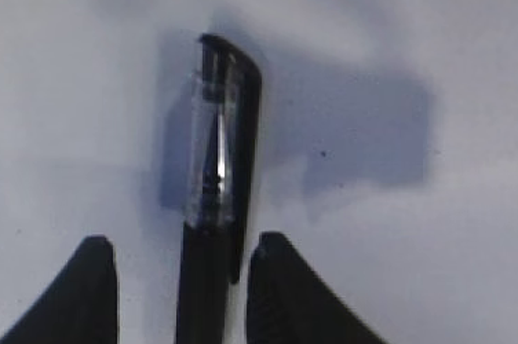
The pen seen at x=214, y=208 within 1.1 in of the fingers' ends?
Yes.

